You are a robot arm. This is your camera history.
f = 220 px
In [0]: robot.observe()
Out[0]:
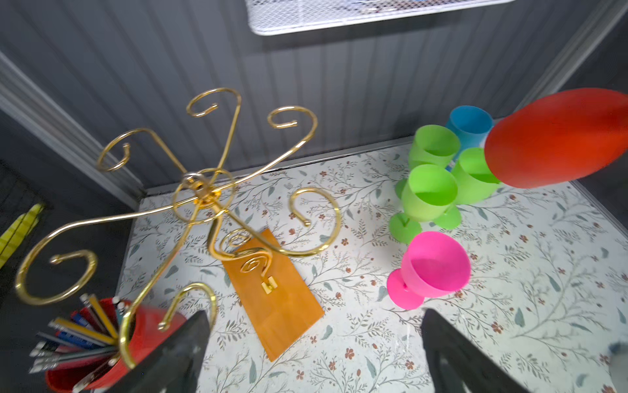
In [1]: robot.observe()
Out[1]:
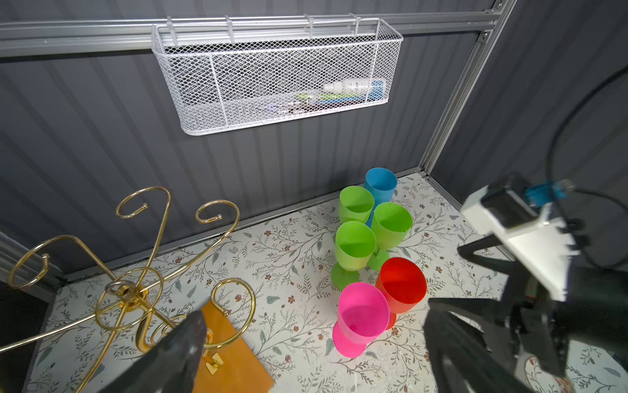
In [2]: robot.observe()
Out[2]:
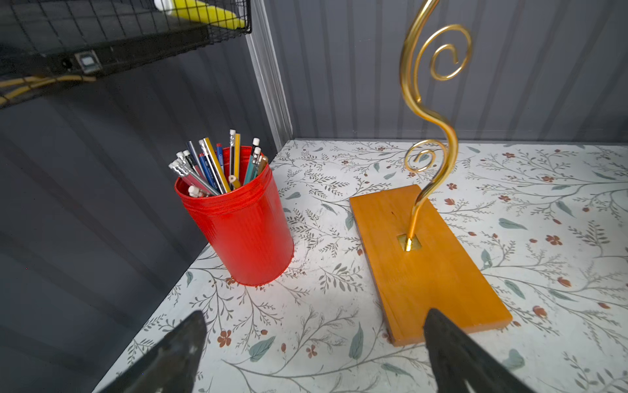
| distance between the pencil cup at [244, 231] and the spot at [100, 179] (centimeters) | 20.2 |
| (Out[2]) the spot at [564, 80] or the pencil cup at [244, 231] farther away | spot at [564, 80] |
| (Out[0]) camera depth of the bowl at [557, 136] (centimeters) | 18.1 |
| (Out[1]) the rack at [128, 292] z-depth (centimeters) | 21.2 |
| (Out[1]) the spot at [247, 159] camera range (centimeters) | 56.6 |
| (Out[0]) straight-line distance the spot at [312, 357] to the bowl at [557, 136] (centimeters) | 43.7 |
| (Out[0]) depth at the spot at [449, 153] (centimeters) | 44.6 |
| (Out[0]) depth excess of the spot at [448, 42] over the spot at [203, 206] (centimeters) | 28.9 |
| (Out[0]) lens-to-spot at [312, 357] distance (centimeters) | 40.0 |
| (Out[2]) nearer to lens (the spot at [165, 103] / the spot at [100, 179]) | spot at [100, 179] |
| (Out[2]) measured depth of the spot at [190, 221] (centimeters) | 40.5 |
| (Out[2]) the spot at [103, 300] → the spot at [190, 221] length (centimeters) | 15.2 |
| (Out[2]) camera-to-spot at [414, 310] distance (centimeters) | 23.9 |
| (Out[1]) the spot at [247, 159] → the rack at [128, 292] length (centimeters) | 39.6 |
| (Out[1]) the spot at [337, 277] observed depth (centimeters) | 56.8 |
